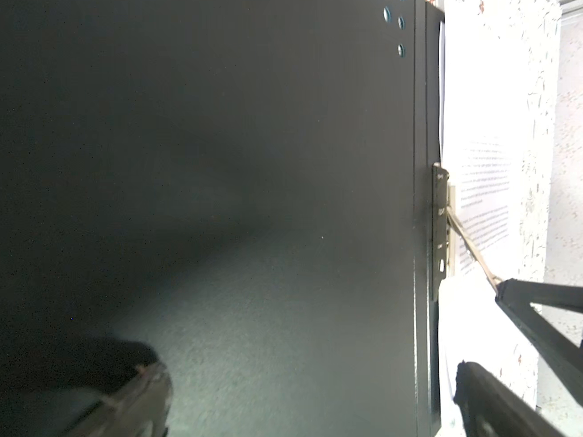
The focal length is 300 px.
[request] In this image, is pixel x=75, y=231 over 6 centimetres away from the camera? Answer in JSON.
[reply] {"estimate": true}
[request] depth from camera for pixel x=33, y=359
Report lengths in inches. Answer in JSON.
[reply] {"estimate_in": 3.2}
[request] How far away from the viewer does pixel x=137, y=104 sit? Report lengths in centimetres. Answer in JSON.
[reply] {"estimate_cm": 9.0}
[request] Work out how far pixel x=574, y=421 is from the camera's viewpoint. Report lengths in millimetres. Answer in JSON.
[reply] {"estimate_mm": 520}
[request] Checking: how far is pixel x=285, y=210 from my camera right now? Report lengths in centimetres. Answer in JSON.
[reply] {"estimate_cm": 12.5}
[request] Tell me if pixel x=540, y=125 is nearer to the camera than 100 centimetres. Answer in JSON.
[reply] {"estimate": true}
